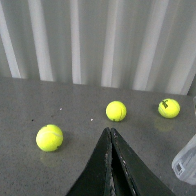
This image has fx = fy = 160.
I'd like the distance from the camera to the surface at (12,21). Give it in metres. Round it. Looks like 0.63 metres.
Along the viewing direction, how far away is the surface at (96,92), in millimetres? The camera is 709 millimetres from the surface at (96,92).
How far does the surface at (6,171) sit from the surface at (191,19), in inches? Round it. It comes to 29 inches.
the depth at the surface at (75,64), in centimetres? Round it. Around 70 centimetres.
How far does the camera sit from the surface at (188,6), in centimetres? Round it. Roughly 57 centimetres from the viewpoint.
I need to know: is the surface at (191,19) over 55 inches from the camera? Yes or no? No.
